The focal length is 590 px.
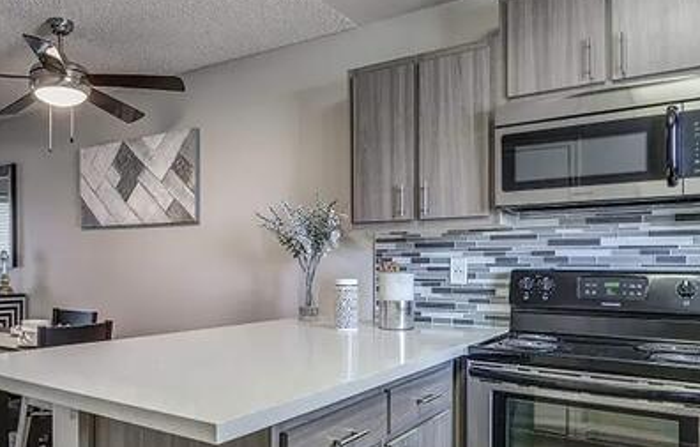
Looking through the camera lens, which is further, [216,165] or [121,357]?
[216,165]

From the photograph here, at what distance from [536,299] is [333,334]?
2.84 feet

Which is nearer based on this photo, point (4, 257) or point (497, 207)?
point (497, 207)

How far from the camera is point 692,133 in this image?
6.71ft

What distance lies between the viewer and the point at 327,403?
1321 millimetres

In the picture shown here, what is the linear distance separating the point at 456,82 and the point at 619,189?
2.51 feet

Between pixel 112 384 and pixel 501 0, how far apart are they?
6.63ft

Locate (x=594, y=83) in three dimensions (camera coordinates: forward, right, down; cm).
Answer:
(223, 85, -49)

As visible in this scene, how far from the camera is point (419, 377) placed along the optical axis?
1901mm

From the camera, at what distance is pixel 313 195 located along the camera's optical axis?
10.7 feet

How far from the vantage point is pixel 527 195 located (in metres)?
2.31

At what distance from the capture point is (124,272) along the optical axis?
402cm

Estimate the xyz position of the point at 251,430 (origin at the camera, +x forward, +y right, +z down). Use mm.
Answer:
(1072, -187, 393)

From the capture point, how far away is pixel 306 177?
10.8 feet

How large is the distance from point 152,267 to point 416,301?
76.5 inches

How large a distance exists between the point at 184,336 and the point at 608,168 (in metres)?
1.67

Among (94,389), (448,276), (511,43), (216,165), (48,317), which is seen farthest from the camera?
(48,317)

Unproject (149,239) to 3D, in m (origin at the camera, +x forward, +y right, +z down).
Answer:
(3.90, -1.38, 0.11)

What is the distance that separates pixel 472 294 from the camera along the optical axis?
108 inches

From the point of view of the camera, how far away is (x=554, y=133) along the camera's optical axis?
2271mm

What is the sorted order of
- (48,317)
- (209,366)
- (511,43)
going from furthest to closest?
(48,317) > (511,43) > (209,366)

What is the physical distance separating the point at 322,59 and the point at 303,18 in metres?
0.28

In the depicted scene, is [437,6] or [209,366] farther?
[437,6]
